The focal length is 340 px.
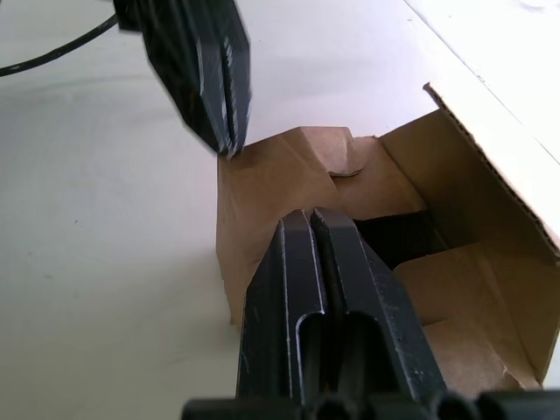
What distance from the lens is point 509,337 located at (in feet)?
0.30

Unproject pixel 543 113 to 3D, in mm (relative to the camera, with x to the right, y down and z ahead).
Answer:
(201, -74, 262)

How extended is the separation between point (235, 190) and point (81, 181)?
4.88 inches

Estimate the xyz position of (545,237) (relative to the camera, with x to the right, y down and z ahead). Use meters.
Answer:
(0.062, 0.007, 0.080)

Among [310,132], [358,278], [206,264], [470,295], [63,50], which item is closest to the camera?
[358,278]

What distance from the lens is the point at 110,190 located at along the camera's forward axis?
0.19m

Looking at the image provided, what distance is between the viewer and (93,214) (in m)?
0.18

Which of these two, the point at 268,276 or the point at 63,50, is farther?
the point at 63,50

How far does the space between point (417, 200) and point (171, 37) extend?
3.81 inches

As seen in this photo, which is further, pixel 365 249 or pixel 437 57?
pixel 437 57

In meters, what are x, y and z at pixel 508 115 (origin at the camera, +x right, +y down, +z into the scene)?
(0.171, -0.071, 0.258)

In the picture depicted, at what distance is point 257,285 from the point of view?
0.07 m

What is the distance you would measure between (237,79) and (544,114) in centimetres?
26.8

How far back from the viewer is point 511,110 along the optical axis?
0.26m

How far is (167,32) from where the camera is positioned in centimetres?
10.3

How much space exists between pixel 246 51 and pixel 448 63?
0.25 m

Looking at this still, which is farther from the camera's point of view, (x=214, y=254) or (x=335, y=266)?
(x=214, y=254)

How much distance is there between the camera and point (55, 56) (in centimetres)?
23.9

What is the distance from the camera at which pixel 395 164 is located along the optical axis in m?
0.13

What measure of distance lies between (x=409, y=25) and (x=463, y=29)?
54 mm

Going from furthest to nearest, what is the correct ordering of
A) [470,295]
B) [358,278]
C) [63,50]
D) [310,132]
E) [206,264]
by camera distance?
[63,50], [206,264], [310,132], [470,295], [358,278]

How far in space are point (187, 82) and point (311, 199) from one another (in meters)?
0.05

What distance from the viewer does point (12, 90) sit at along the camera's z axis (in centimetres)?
22.2
